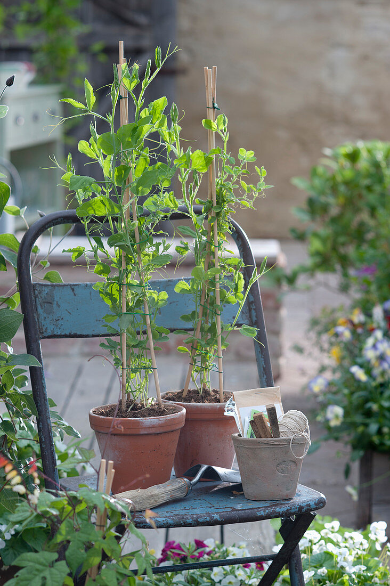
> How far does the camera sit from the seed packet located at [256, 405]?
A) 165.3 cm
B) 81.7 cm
A)
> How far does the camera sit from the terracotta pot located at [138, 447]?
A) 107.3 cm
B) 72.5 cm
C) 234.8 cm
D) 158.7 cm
D)
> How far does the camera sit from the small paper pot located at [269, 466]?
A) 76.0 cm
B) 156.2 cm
B)
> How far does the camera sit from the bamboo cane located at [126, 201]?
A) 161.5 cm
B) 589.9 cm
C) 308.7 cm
A)
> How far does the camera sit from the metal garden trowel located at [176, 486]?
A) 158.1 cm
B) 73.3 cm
A)
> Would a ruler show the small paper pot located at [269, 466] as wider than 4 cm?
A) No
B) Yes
B)
